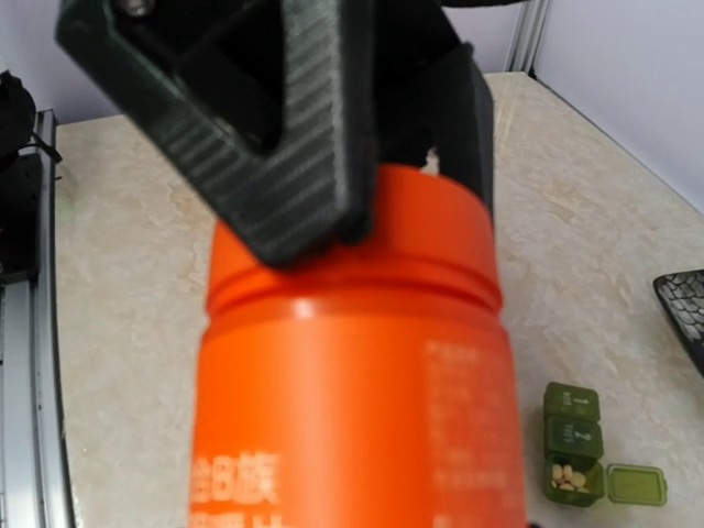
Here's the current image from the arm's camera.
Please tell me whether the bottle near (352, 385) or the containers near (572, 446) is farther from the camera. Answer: The containers.
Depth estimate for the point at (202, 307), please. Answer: 451 millimetres.
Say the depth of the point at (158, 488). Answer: 336 millimetres.
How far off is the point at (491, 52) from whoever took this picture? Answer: 893 millimetres.
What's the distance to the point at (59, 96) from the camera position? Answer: 669 millimetres.
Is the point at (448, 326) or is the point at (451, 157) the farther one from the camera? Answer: The point at (451, 157).
